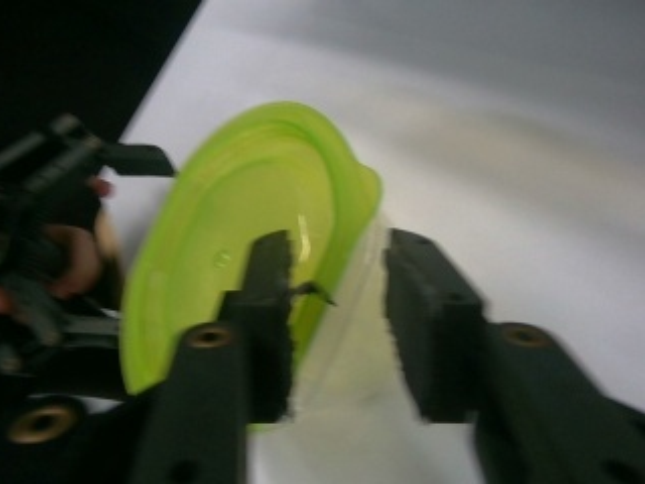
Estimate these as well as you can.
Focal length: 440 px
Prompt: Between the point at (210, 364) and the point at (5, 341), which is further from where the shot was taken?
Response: the point at (5, 341)

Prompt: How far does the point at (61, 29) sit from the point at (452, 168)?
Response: roughly 1089 millimeters

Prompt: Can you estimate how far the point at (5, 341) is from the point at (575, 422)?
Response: roughly 242 millimeters

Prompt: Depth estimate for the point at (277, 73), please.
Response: roughly 269 millimeters

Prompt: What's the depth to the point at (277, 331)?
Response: roughly 74 millimeters

